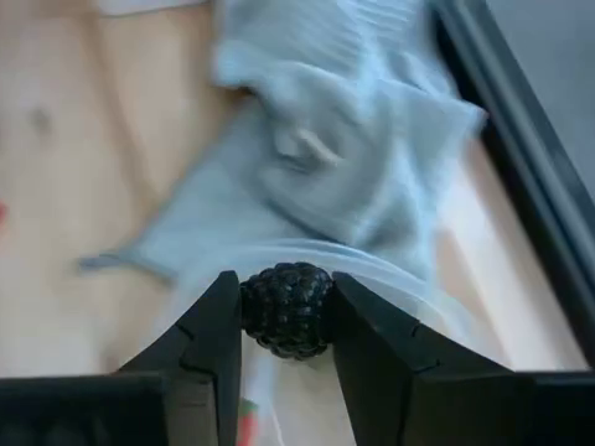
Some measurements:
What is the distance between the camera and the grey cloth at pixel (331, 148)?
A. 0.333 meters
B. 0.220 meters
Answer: B
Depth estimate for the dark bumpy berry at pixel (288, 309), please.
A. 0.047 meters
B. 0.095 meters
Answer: B
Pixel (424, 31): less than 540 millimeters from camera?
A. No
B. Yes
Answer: B
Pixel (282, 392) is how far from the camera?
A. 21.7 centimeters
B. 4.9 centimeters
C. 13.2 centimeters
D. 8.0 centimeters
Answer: A
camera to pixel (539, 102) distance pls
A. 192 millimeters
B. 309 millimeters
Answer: B
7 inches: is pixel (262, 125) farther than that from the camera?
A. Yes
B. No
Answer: A
